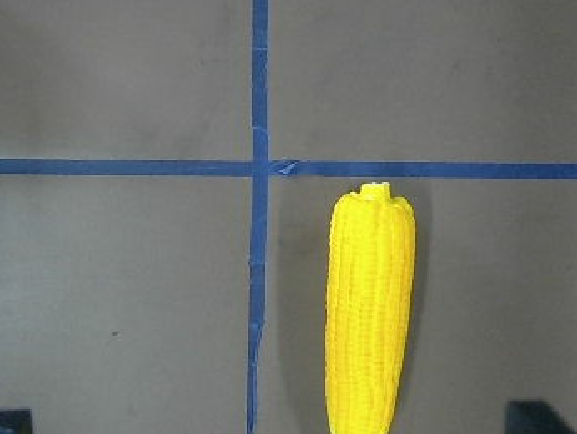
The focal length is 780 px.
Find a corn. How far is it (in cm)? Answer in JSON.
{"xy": [372, 229], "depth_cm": 45.5}
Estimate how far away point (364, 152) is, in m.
0.496
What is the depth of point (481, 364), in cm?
50.1
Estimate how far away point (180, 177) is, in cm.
50.0
